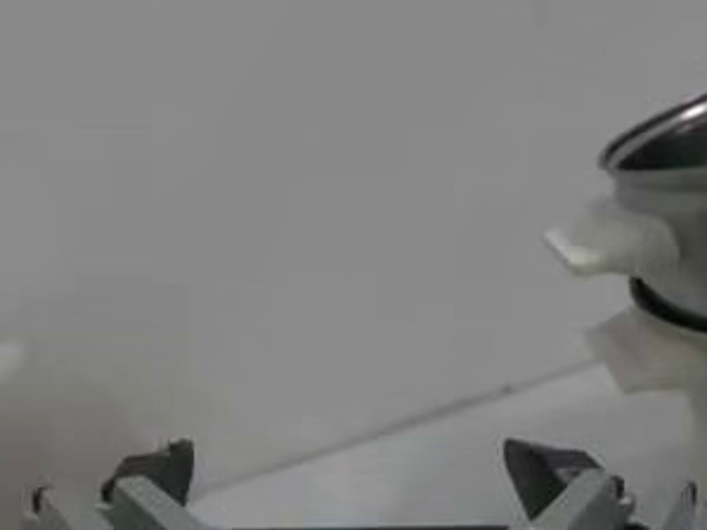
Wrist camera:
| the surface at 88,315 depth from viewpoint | 711 mm |
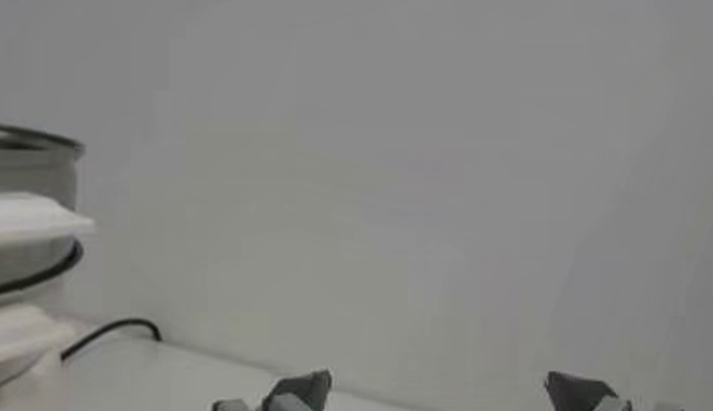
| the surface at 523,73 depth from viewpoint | 499 mm |
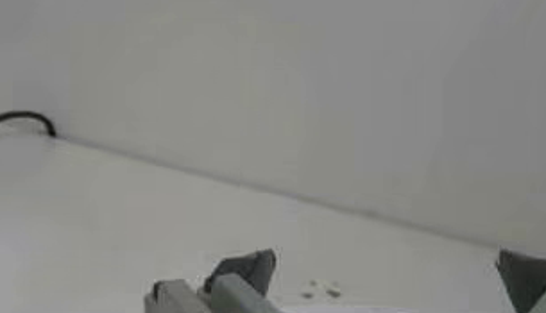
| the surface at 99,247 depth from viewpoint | 455 mm |
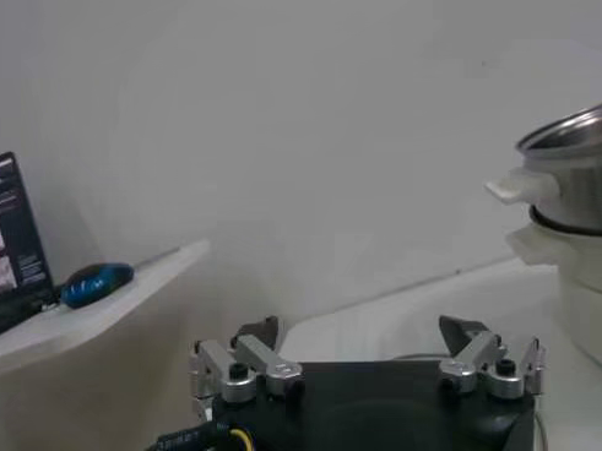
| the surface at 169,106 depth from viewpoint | 721 mm |
